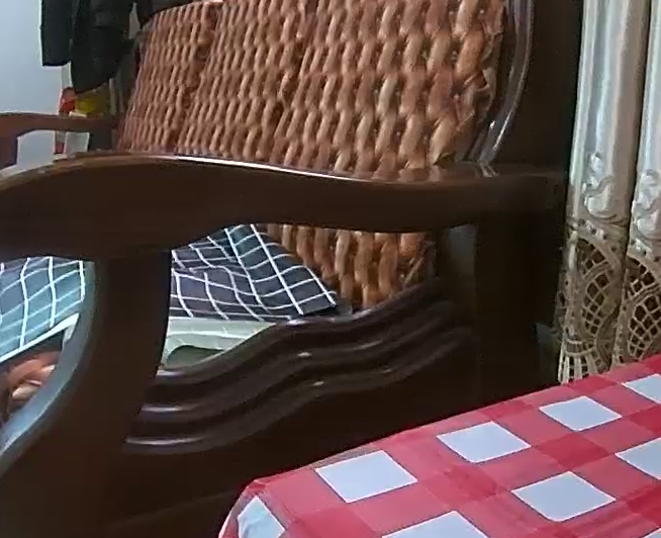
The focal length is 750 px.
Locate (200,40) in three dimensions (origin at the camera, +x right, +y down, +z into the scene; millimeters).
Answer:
(-298, -514, 1631)

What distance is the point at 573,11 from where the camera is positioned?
28.70 inches

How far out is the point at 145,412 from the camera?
0.618 m

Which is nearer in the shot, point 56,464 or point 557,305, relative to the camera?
point 56,464

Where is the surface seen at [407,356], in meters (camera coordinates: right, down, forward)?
(0.076, 0.086, 0.740)

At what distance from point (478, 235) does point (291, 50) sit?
0.601 meters

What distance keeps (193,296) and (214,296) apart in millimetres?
30

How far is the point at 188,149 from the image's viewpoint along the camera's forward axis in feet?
4.942

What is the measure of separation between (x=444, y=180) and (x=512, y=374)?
0.769ft

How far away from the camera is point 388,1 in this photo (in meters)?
0.962

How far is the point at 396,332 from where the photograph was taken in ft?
2.485

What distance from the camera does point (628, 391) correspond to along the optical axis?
39.0 centimetres

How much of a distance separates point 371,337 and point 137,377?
0.250 m

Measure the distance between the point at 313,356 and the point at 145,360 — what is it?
186 millimetres

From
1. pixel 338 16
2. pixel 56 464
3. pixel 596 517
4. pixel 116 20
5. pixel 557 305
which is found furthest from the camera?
pixel 116 20

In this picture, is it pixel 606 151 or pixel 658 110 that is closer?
pixel 658 110

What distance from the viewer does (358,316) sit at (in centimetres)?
75.9

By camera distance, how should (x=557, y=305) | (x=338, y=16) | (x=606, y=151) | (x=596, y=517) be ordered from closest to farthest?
(x=596, y=517) < (x=606, y=151) < (x=557, y=305) < (x=338, y=16)

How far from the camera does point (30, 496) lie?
571mm

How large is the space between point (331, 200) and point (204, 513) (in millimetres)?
292

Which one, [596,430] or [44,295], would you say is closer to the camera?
[596,430]

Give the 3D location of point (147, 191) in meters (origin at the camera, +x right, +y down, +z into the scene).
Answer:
(-0.135, -0.059, 0.545)

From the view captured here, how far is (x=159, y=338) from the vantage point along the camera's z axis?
600mm
